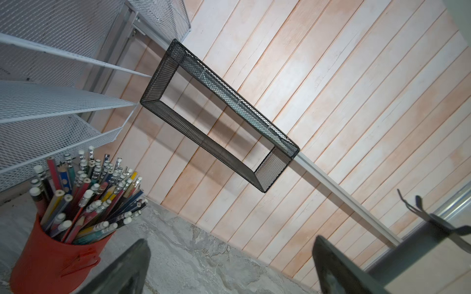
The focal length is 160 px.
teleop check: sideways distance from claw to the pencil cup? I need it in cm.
22.2 left
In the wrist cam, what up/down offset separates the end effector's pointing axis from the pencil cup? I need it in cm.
12.5 down
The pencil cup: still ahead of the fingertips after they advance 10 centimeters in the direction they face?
No
